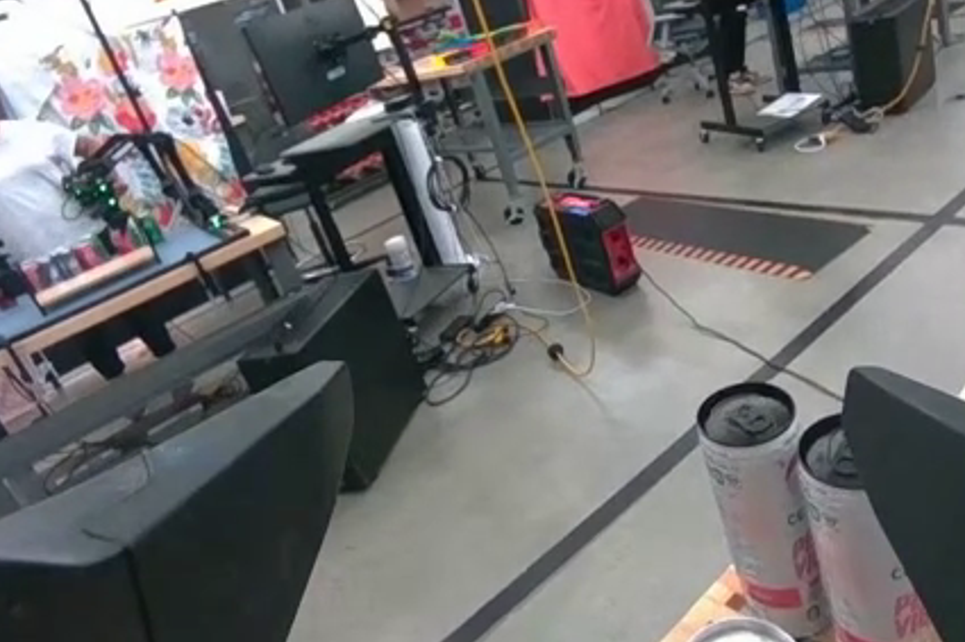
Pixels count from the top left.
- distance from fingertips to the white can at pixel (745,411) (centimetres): 32.6
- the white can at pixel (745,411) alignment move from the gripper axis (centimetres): 10.8 right and 16.1 down
